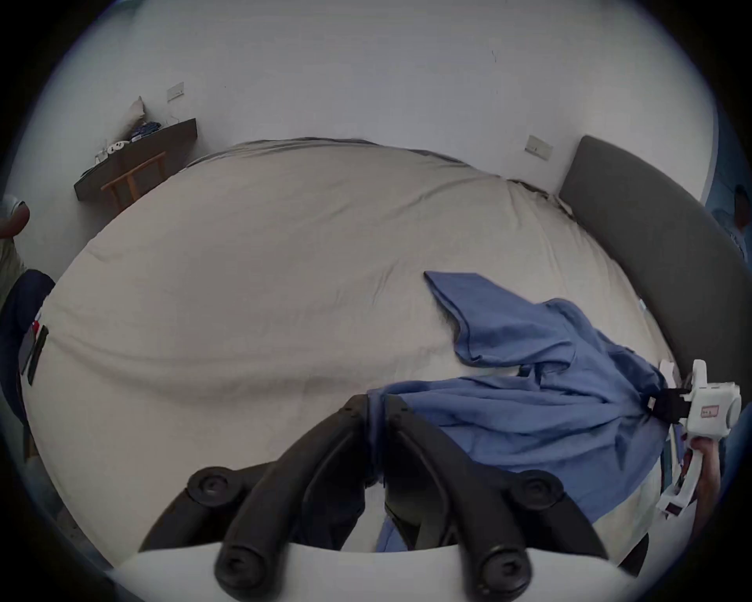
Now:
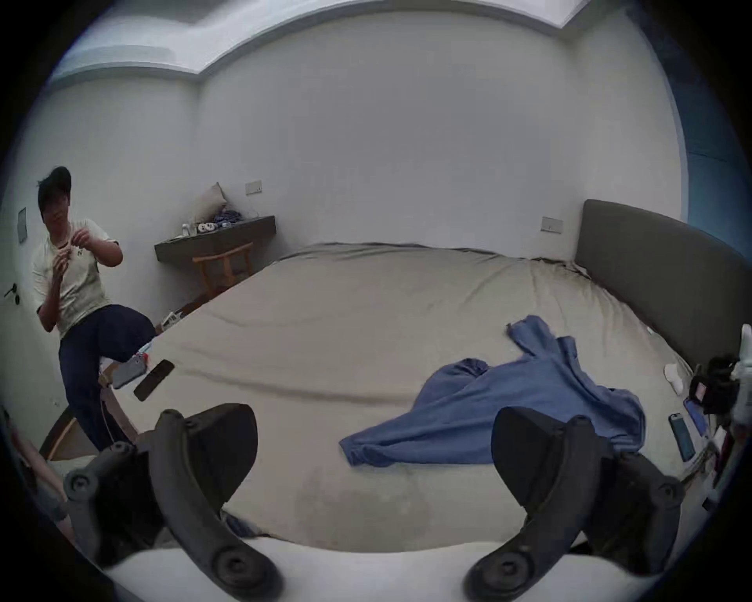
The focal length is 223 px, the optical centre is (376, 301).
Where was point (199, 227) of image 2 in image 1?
[109, 149]
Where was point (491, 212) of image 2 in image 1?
[465, 114]
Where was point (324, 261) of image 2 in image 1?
[236, 159]
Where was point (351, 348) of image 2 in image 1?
[192, 280]
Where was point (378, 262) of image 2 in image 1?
[301, 156]
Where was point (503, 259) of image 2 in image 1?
[472, 170]
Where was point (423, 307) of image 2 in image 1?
[339, 208]
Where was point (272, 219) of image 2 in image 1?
[192, 122]
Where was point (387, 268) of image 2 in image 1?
[310, 162]
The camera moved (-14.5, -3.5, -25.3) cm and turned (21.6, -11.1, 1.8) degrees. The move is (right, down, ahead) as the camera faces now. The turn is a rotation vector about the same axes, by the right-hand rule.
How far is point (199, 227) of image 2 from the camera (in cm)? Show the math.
In image 1: (109, 149)
Lens distortion: too large to triangulate
Estimated depth ≈ 112.2 cm
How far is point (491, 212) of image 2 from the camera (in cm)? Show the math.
In image 1: (465, 114)
Lens distortion: too large to triangulate
Estimated depth ≈ 123.6 cm
